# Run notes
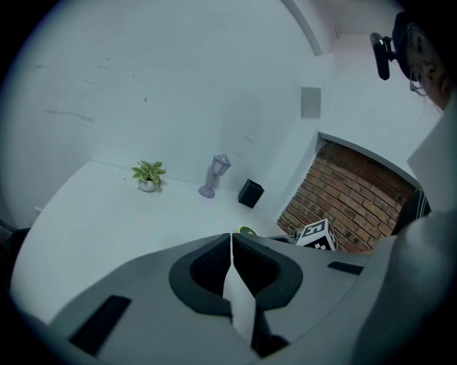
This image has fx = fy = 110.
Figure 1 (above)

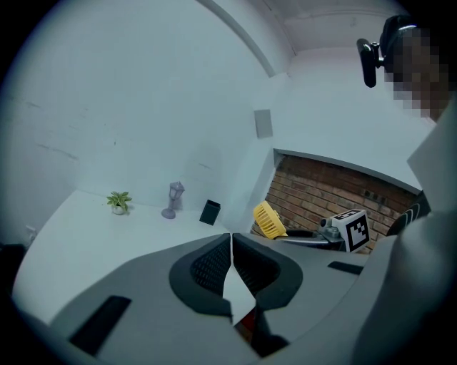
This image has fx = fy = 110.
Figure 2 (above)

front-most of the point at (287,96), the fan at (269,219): The fan at (269,219).
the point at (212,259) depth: 7.0 centimeters.
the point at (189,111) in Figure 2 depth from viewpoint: 48.5 centimeters.
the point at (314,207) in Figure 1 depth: 67.6 centimeters.
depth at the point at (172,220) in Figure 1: 25.3 centimeters.
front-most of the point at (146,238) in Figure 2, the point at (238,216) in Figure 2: The point at (146,238) in Figure 2.
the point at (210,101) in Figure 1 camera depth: 35.5 centimeters.
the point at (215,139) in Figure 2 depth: 64.3 centimeters.
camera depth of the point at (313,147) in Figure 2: 60.1 centimeters.
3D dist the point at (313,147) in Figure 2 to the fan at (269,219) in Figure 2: 71.2 centimeters.
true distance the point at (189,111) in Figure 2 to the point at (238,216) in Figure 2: 77.8 centimeters.
